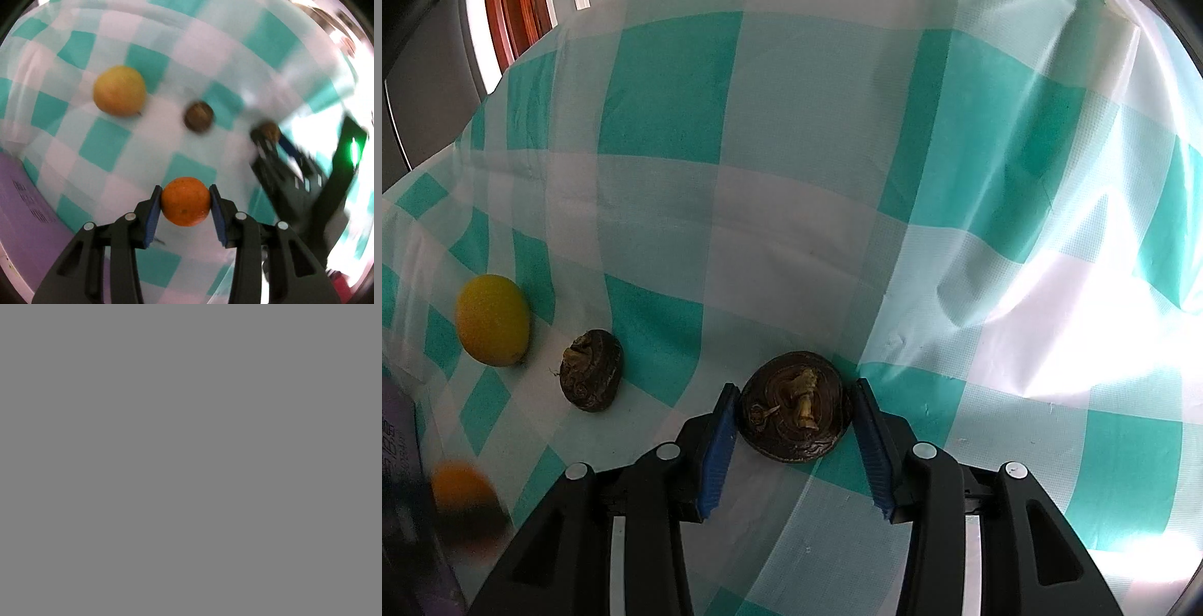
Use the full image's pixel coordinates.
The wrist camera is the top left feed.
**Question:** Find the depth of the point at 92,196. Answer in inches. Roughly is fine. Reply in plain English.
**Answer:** Measured from the camera, the point at 92,196 is 6 in away.

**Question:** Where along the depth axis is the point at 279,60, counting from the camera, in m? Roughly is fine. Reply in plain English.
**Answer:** The depth of the point at 279,60 is 0.10 m.

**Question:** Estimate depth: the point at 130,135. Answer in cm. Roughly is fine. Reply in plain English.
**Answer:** The point at 130,135 lies at roughly 17 cm from the camera.

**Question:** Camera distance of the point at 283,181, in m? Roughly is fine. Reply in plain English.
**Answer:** The camera is separated from the point at 283,181 by 0.12 m.

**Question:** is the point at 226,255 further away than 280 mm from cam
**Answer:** No.

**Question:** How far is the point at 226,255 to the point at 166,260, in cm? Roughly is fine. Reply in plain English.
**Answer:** The actual distance between the point at 226,255 and the point at 166,260 is close to 8 cm.

